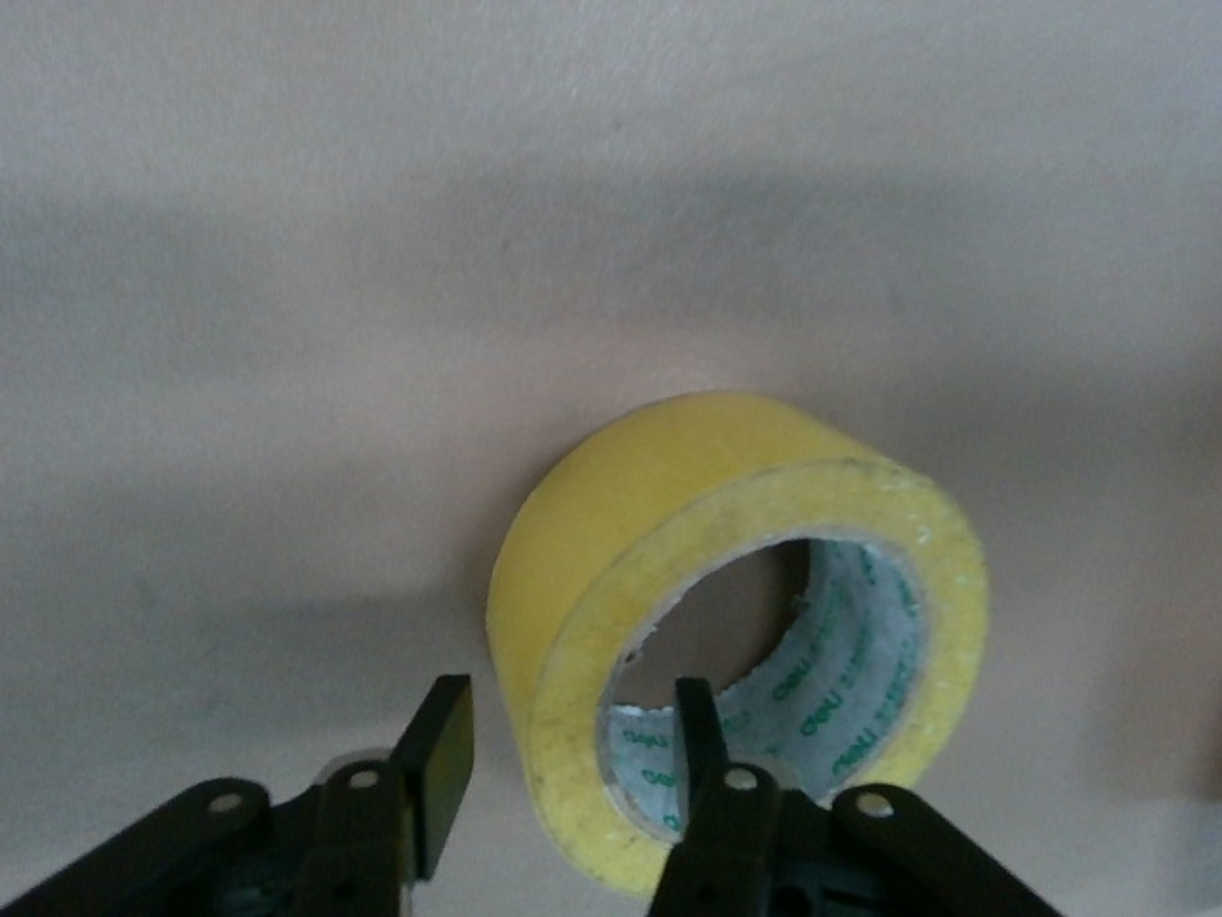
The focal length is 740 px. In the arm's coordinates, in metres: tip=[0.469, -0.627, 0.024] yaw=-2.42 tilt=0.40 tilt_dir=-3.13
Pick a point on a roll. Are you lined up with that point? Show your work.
Roll: pixel (737, 631)
Going straight down, the gripper lands at: (570, 746)
Error right in the image ≈ 0.054 m
Error up in the image ≈ 0.001 m
Image right, in the arm's axes = (cos(yaw), sin(yaw)) = (cos(-2.42), sin(-2.42)) = (-0.751, -0.661)
Image up, in the arm's axes = (-sin(yaw), cos(yaw)) = (0.661, -0.751)
Move = error right * image right + error up * image up = 0.054 * (-0.751, -0.661) + 0.001 * (0.661, -0.751) = (-0.040, -0.036) m
Goal = tip + move = (0.469, -0.627) + (-0.040, -0.036) = (0.429, -0.663) m
Distance to move = sqrt((-0.040)^2 + (-0.036)^2) = 0.054 m
Lined up (within 0.02 m)? 0.054 >= 0.02, so no
